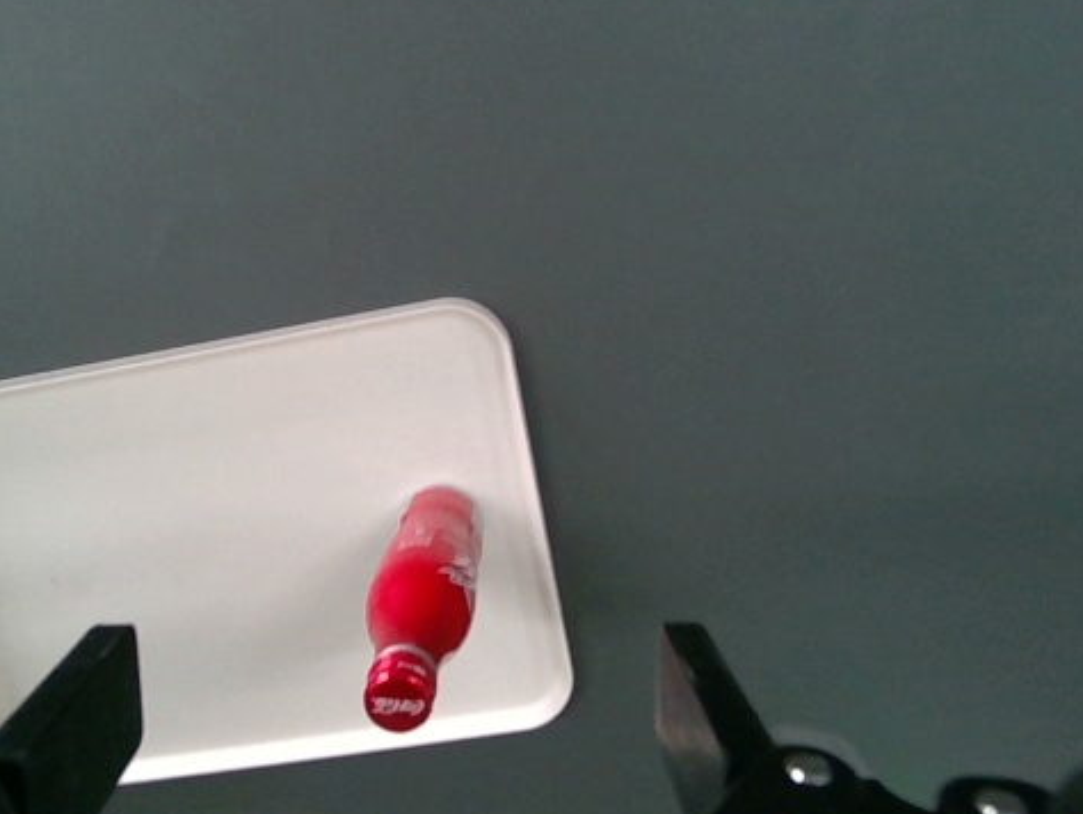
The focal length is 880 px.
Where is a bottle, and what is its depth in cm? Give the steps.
Pixel: (421, 597)
Edge pixels: (370, 602), (471, 616)
Apparent span = √((471 − 370)² + (616 − 602)²) = 102 px
Physical span ≈ 4.5 cm
Depth = focal length × physical span ÷ apparent span = 880 × 4.5 ÷ 102 = 38.8 cm
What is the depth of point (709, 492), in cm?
50.7
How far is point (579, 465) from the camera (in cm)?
50.9
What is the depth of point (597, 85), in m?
0.474
